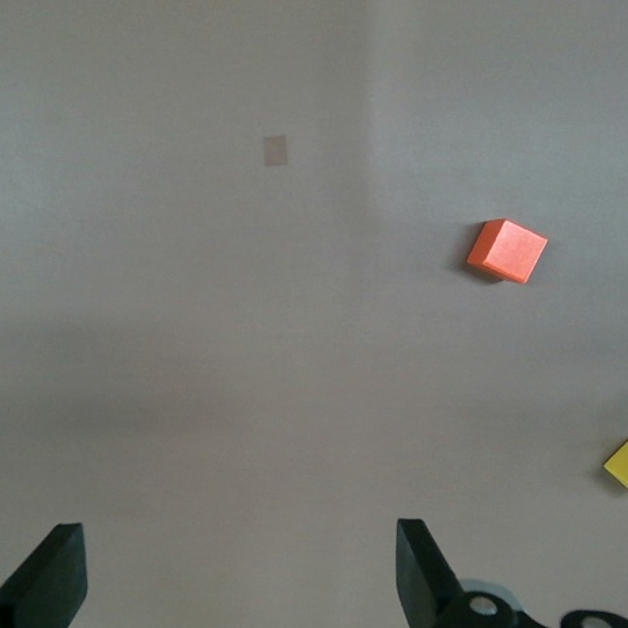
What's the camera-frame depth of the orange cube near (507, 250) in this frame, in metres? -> roughly 0.516 m
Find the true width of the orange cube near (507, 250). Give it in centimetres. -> roughly 6.1 cm
